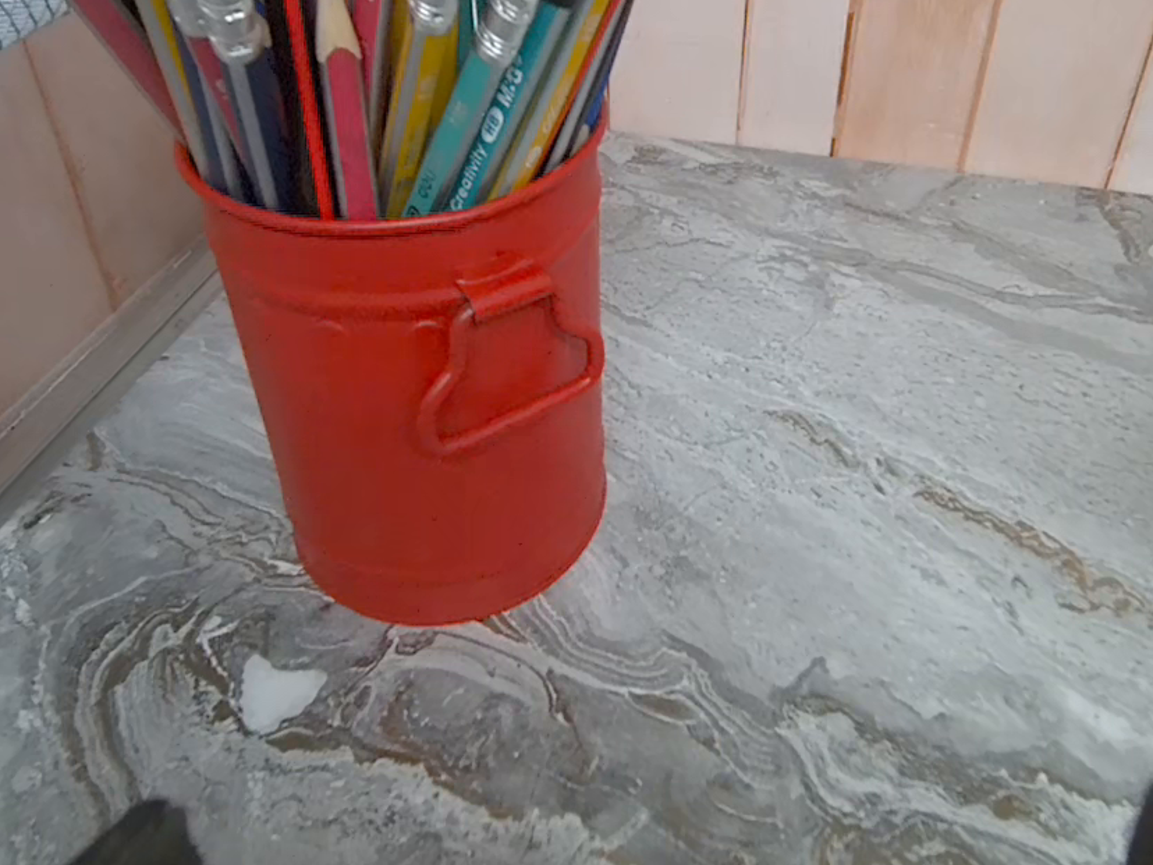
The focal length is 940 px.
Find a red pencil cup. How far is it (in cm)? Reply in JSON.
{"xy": [424, 330], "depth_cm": 18.8}
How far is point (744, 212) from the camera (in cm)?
39.7
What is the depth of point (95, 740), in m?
0.21
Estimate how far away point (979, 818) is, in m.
0.21
